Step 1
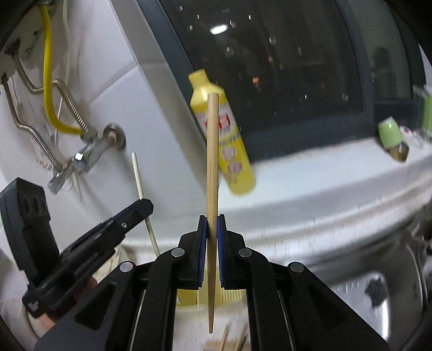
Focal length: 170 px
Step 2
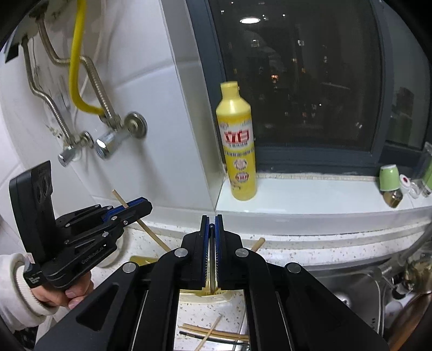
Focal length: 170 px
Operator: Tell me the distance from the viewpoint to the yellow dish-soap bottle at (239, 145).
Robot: The image puts the yellow dish-soap bottle at (239, 145) at a depth of 274mm.
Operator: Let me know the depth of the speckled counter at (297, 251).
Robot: Seen from the camera, the speckled counter at (297, 251) lies at a depth of 365mm.
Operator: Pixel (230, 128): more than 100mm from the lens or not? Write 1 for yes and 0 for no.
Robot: 1
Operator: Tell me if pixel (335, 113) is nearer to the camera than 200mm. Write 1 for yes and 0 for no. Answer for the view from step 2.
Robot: 0
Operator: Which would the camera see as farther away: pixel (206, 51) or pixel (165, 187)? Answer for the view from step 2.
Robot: As for pixel (206, 51) and pixel (165, 187), the farther away is pixel (165, 187).
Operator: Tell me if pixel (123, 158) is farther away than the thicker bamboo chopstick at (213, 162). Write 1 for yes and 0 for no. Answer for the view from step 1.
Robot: 1
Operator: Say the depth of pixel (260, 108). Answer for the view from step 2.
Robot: Measured from the camera, pixel (260, 108) is 312mm away.
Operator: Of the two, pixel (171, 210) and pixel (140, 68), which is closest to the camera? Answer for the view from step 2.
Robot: From the camera's viewpoint, the closer of pixel (171, 210) and pixel (140, 68) is pixel (140, 68).
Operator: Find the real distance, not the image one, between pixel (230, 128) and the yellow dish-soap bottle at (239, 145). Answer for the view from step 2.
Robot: Measured in 3D, the distance from pixel (230, 128) to the yellow dish-soap bottle at (239, 145) is 37mm.
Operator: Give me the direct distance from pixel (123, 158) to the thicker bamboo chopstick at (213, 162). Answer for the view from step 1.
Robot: distance from pixel (123, 158) to the thicker bamboo chopstick at (213, 162) is roughly 236mm
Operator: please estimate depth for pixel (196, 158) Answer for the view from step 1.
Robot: The range from the camera to pixel (196, 158) is 301mm.
